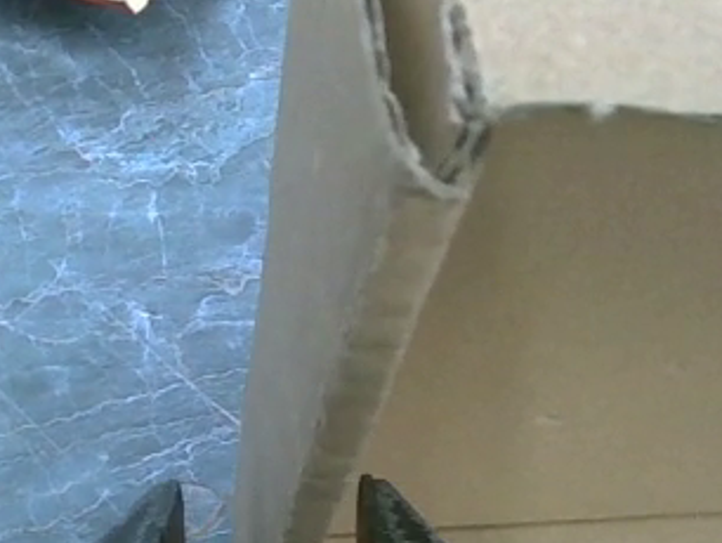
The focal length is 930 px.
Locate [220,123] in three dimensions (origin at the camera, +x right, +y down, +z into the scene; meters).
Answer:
(-0.047, -0.048, 0.312)

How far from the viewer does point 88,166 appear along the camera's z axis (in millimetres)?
292

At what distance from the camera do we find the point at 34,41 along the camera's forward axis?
32.1 cm

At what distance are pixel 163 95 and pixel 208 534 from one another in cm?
15.6

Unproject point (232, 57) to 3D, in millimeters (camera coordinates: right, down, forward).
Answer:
(-46, -74, 331)

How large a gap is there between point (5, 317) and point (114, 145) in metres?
0.072

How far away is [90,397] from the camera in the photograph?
0.798ft

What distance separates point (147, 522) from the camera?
120 mm

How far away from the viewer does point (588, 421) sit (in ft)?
0.670

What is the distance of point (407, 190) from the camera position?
0.062m

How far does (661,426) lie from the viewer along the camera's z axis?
0.210 m

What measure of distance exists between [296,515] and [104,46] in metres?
0.262

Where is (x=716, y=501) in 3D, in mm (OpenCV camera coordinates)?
(92, 60, 243)

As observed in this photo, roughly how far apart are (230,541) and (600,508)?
0.095 meters

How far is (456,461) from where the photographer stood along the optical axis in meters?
0.212

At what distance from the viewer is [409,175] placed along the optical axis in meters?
0.062
